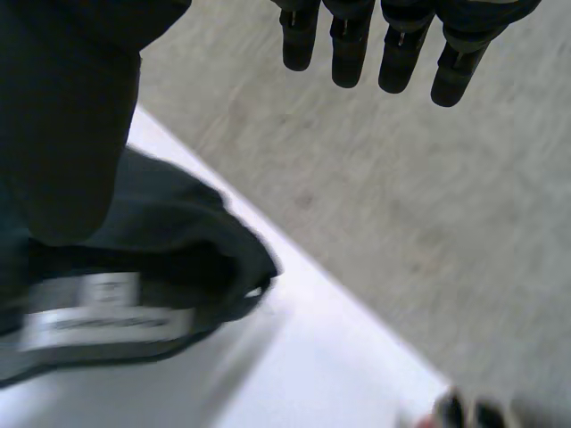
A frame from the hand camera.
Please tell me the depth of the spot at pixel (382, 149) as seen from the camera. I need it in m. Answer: 0.529 m
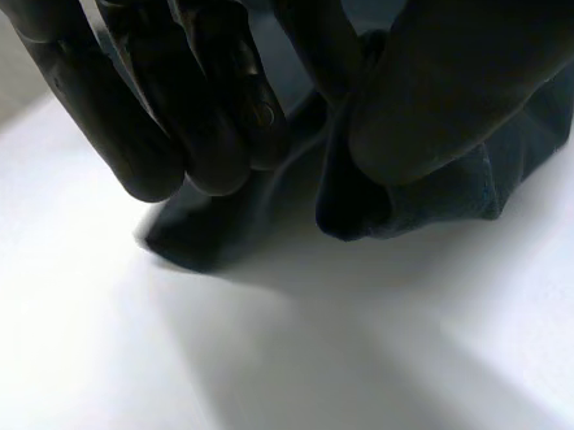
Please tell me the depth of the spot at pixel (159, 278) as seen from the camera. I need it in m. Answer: 0.387 m
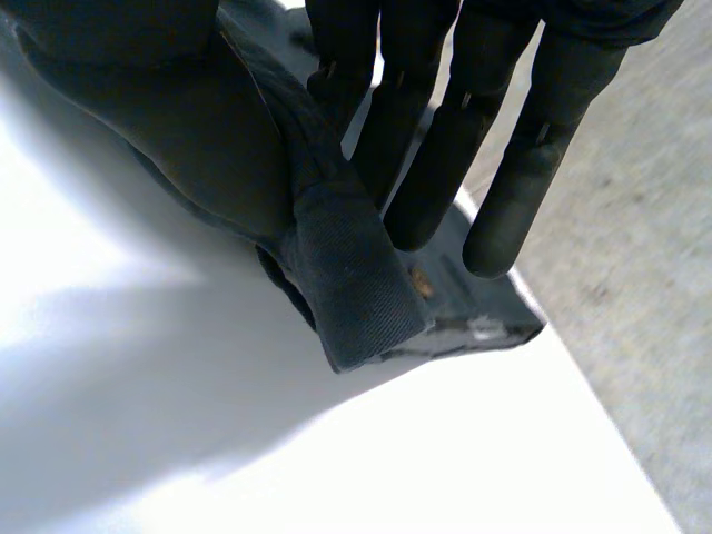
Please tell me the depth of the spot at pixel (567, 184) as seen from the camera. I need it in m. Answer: 0.557 m
